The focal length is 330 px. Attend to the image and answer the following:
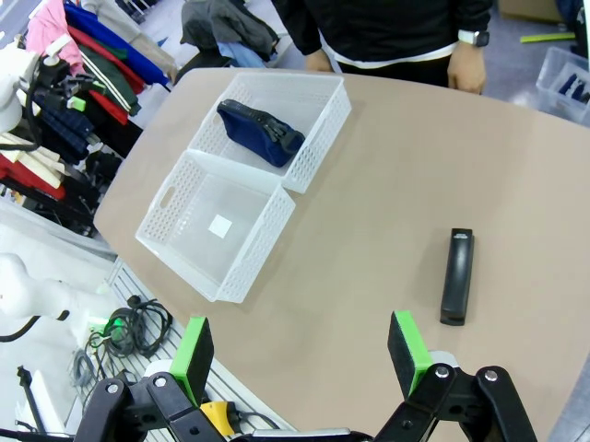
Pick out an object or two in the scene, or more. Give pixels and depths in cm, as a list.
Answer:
- navy pouch [261, 127]: 54.8 cm
- black stapler [456, 276]: 36.3 cm

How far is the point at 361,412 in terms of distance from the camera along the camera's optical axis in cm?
38.8

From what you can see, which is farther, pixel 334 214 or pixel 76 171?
pixel 76 171

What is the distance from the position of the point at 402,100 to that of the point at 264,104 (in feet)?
1.04

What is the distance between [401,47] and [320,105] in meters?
0.21

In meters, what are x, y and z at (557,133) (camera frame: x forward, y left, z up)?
(0.384, -0.399, 0.145)

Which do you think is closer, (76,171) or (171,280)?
(171,280)

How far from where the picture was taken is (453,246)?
38.2 centimetres

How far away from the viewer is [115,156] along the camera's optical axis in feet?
9.59

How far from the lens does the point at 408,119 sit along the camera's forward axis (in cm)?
52.3

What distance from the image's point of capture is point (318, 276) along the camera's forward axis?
49.6cm

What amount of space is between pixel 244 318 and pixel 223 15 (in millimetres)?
2090

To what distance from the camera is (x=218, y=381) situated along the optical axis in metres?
0.66

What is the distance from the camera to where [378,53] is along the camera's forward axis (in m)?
0.62

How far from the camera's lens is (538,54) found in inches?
53.17

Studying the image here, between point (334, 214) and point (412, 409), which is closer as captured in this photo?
point (412, 409)

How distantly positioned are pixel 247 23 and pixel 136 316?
79.89 inches

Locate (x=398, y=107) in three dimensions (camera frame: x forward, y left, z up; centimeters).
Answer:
(54.1, -18.1, 21.1)
